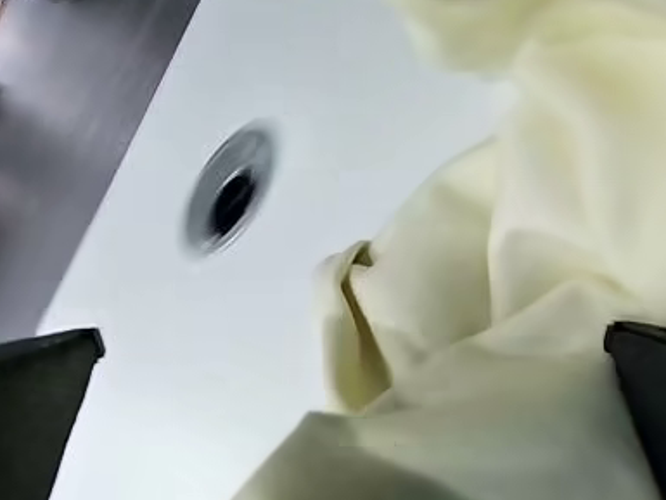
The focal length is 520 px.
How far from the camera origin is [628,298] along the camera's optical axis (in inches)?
3.29

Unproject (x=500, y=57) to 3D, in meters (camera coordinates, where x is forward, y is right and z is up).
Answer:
(0.139, 0.043, 0.049)

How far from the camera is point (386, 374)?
5.22 inches

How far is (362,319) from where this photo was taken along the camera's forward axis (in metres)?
0.14

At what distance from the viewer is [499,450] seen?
74 millimetres

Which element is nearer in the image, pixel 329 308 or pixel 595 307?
pixel 595 307

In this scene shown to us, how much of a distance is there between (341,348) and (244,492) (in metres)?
0.07

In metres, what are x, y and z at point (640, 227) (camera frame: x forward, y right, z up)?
(0.083, 0.051, 0.004)

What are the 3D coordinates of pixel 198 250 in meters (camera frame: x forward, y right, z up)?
(0.257, -0.062, -0.001)

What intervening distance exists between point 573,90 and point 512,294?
0.130 ft

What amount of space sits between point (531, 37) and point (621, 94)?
3.1cm

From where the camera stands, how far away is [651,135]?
0.09 meters

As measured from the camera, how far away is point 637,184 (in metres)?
0.09

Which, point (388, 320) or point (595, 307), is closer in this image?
point (595, 307)

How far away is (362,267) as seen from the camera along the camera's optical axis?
6.02 inches

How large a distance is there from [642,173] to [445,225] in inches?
2.20

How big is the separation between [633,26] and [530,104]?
0.02 metres

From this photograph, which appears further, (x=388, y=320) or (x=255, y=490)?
(x=388, y=320)

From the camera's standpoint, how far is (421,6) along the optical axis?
0.14 metres

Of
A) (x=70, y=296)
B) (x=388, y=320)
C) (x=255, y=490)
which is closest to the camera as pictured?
(x=255, y=490)

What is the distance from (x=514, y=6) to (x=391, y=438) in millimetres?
102

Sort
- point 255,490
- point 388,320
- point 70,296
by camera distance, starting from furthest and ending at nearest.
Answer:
point 70,296
point 388,320
point 255,490

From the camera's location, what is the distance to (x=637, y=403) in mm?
70
